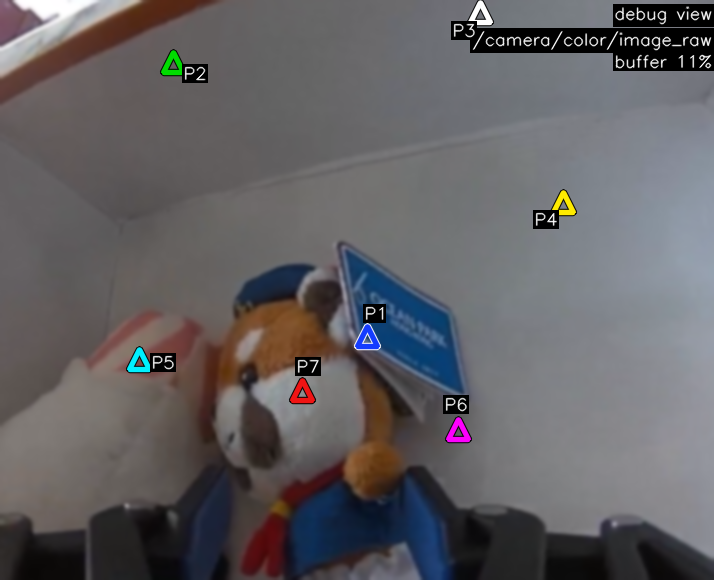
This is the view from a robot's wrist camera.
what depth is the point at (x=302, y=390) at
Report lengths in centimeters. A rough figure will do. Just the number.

16

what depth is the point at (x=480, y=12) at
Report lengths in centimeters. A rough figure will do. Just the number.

18

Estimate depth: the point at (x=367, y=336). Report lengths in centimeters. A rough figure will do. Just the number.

17

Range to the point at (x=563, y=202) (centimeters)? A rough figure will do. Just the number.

22

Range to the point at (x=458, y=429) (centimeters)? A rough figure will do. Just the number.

21

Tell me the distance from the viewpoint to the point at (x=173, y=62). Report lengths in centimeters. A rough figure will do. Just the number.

20

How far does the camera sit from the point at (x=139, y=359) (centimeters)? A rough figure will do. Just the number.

21

